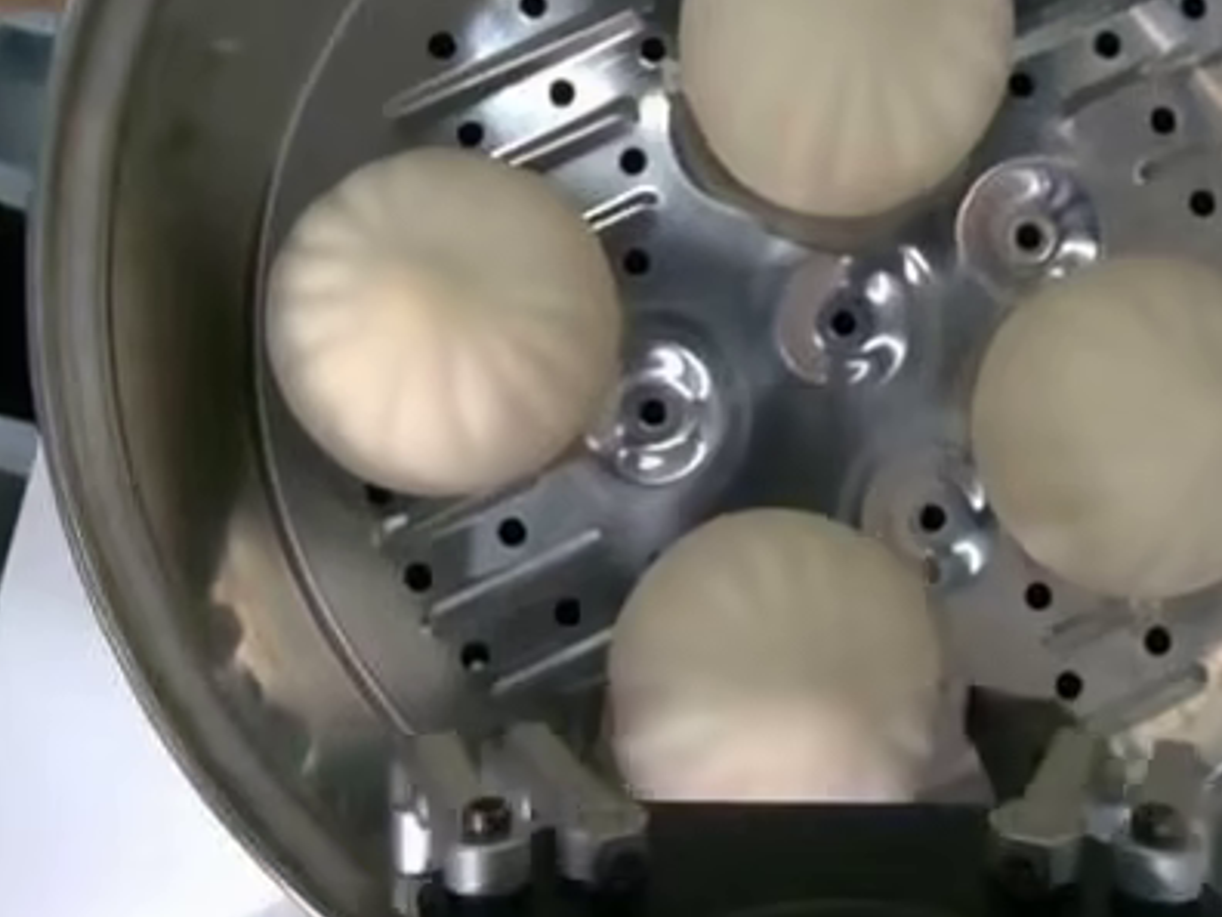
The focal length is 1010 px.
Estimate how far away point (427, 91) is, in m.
0.247
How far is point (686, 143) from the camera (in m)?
0.245
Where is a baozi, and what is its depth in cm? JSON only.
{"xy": [779, 653], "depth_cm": 22.4}
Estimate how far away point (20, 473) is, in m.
0.871
